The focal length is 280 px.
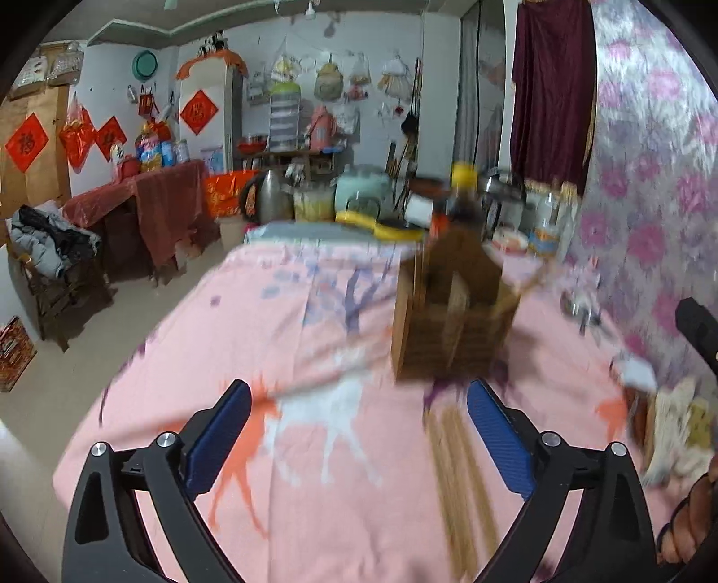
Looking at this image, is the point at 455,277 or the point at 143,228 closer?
the point at 455,277

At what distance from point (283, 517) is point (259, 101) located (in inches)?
109.45

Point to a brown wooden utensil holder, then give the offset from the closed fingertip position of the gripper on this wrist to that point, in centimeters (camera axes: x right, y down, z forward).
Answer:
(453, 314), offset (10.6, -2.5, 17.1)

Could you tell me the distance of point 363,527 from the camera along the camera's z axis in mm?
197

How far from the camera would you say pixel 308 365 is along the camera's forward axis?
37.0cm

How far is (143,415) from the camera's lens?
0.254 metres

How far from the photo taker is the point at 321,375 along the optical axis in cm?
35.5

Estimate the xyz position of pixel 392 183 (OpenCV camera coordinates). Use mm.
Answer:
(117, -444, 932)

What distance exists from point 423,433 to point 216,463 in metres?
0.267

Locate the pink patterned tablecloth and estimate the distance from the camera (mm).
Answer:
(314, 323), 451 mm

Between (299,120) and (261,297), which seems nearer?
(261,297)

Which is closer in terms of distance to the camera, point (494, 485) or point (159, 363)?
point (494, 485)

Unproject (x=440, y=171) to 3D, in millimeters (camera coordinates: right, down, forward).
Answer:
(682, -1134, 2076)

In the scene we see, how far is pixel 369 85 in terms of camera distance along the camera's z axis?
1.832 meters

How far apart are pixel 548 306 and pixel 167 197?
1.954m

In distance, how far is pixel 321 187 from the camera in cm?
94.2

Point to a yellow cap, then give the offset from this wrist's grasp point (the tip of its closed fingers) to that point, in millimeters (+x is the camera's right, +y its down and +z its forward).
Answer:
(464,176), offset (133, -198, 177)

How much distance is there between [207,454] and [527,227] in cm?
104.8

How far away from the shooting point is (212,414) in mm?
82

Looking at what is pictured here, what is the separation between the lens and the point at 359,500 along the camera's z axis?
0.222m
